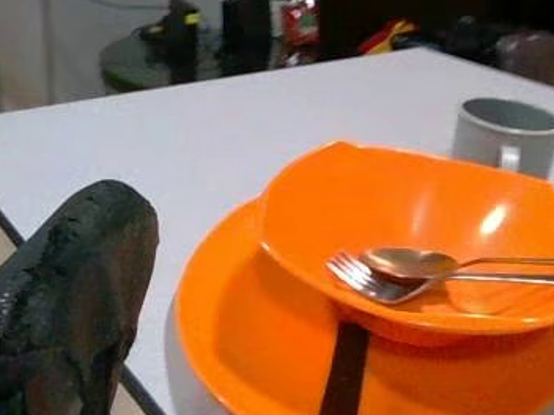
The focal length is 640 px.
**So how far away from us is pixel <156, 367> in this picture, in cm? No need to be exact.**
33 cm.

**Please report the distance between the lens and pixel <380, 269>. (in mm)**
366 mm.

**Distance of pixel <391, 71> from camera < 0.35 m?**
No.

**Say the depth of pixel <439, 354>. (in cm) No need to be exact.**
33 cm.

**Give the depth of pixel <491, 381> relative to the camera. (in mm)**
316 mm.

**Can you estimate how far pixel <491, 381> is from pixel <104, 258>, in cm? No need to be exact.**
28 cm.

